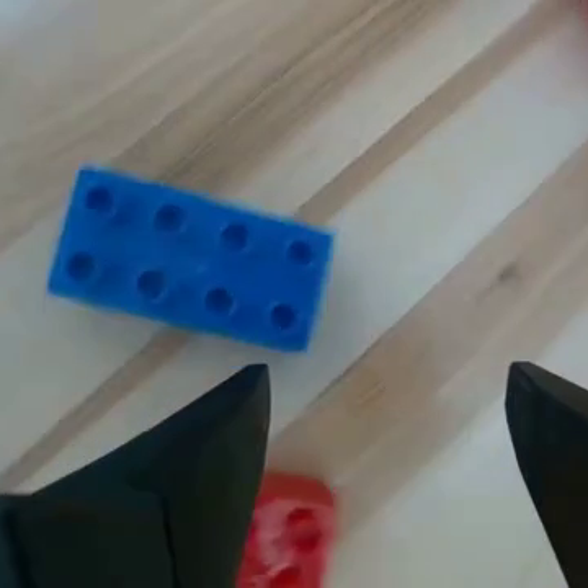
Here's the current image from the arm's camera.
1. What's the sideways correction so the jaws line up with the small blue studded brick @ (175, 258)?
47mm left
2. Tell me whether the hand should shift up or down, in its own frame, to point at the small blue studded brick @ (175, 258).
up
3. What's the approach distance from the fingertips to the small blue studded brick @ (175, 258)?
17mm
